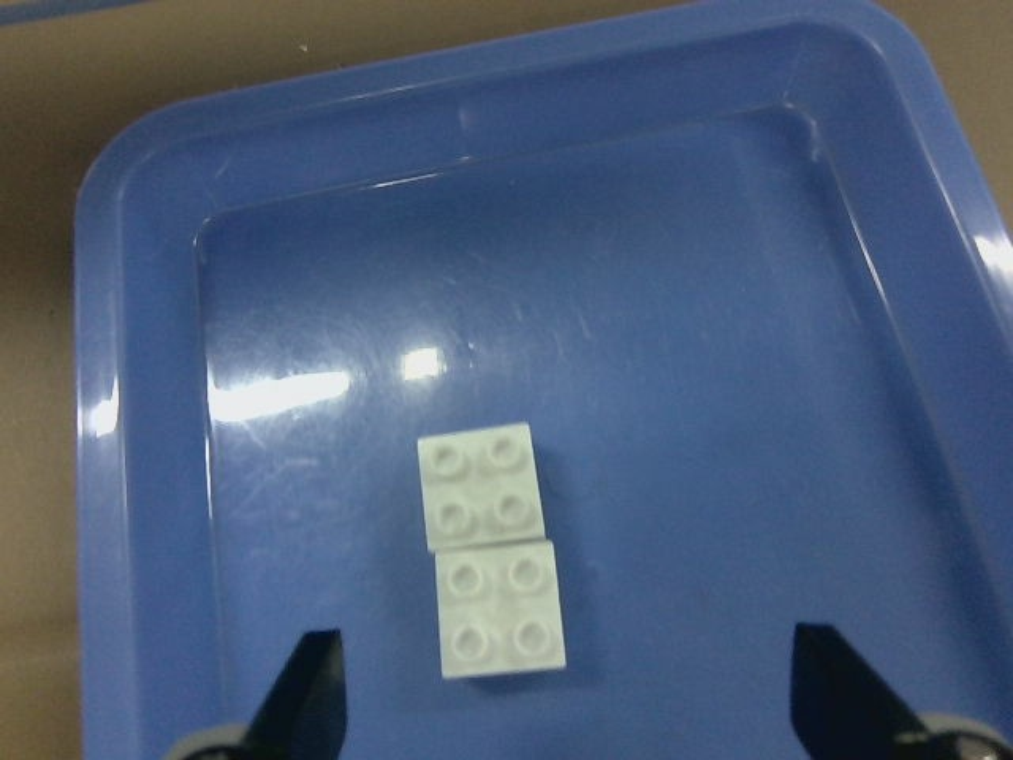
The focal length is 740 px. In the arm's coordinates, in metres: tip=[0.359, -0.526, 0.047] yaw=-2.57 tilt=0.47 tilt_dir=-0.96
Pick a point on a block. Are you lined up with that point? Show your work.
Block: pixel (497, 592)
Spot straight below the gripper: (559, 647)
Error right in the image ≈ -0.016 m
Error up in the image ≈ 0.014 m
Image right, in the arm's axes = (cos(yaw), sin(yaw)) = (cos(-2.57), sin(-2.57)) = (-0.841, -0.541)
Image up, in the arm's axes = (-sin(yaw), cos(yaw)) = (0.541, -0.841)
Move = error right * image right + error up * image up = -0.016 * (-0.841, -0.541) + 0.014 * (0.541, -0.841) = (0.021, -0.003) m
New position = tip + move = (0.359, -0.526) + (0.021, -0.003) = (0.380, -0.529) m
Length of the move = sqrt(0.021^2 + (-0.003)^2) = 0.021 m
Lined up (within 0.02 m)? 0.021 >= 0.02, so no
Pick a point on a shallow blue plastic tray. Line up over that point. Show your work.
Shallow blue plastic tray: pixel (698, 241)
Spot straight below the gripper: (559, 647)
Error right in the image ≈ 0.052 m
Error up in the image ≈ 0.125 m
Image right, in the arm's axes = (cos(yaw), sin(yaw)) = (cos(-2.57), sin(-2.57)) = (-0.841, -0.541)
Image up, in the arm's axes = (-sin(yaw), cos(yaw)) = (0.541, -0.841)
Move = error right * image right + error up * image up = 0.052 * (-0.841, -0.541) + 0.125 * (0.541, -0.841) = (0.024, -0.133) m
New position = tip + move = (0.359, -0.526) + (0.024, -0.133) = (0.383, -0.659) m
Length of the move = sqrt(0.024^2 + (-0.133)^2) = 0.135 m
Lined up before moving (within 0.02 m)? 0.135 >= 0.02, so no
